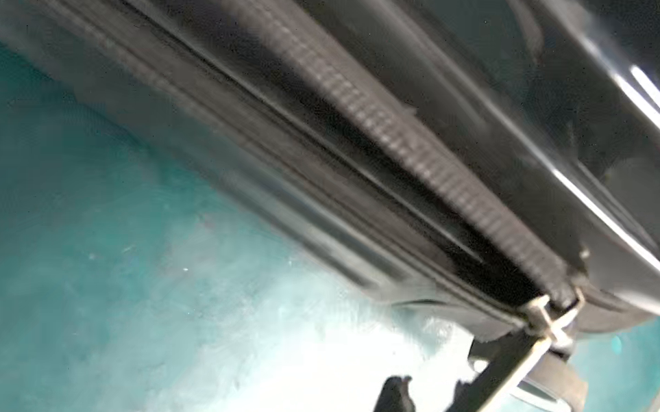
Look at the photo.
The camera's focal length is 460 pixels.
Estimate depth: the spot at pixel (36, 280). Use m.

0.210 m from the camera.

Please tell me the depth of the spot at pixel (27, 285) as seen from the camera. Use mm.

Maybe 209 mm.

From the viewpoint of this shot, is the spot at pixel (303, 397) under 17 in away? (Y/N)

Y

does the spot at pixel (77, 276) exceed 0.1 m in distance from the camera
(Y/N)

Y

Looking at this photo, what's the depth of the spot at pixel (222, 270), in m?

Looks like 0.230 m.

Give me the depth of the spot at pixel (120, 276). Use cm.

Estimated at 21.8 cm.

